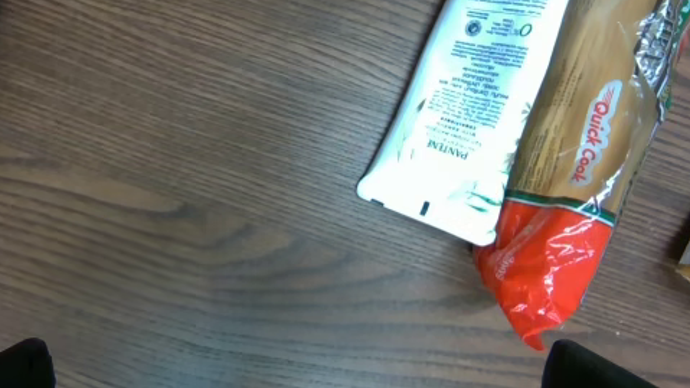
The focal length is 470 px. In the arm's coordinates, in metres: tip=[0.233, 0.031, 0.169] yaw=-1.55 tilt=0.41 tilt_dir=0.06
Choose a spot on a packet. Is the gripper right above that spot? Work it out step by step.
Packet: at (602, 104)
Where the gripper would land: (293, 246)
Offset right in the picture ~ 0.141 m
Offset up in the picture ~ 0.075 m
Picture right, in the arm's axes = (cos(yaw), sin(yaw)) = (cos(-1.55), sin(-1.55)) = (0.021, -1.000)
Picture up, in the arm's axes = (-sin(yaw), cos(yaw)) = (1.000, 0.021)
Move = offset right * picture right + offset up * picture up = 0.141 * (0.021, -1.000) + 0.075 * (1.000, 0.021) = (0.078, -0.139) m
Target = tip + move = (0.233, 0.031) + (0.078, -0.139) = (0.311, -0.108) m
Length of the move = sqrt(0.078**2 + (-0.139)**2) = 0.159 m
Lined up (within 0.02 m)? 0.159 >= 0.02, so no
